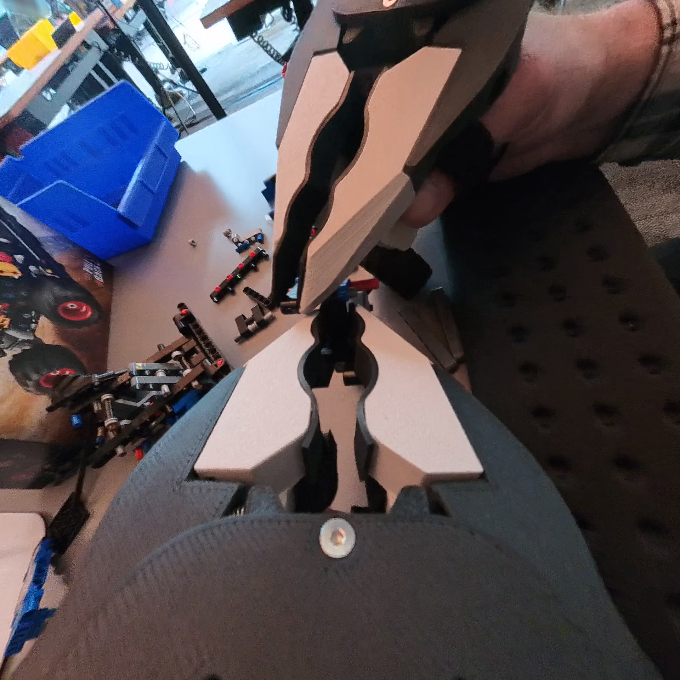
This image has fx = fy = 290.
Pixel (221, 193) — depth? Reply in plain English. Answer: Pixel (221, 193) appears at a camera distance of 14.6 inches.
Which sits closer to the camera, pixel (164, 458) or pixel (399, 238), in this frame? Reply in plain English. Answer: Comparing pixel (164, 458) and pixel (399, 238), the smaller distance from the camera belongs to pixel (164, 458).
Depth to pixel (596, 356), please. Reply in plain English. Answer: The range from the camera to pixel (596, 356) is 5.3 inches.
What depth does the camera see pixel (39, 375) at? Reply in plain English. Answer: Looking through the camera, pixel (39, 375) is about 9.5 inches away.
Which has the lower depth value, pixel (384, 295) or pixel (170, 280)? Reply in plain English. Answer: Between pixel (384, 295) and pixel (170, 280), the one closer to the camera is pixel (384, 295).
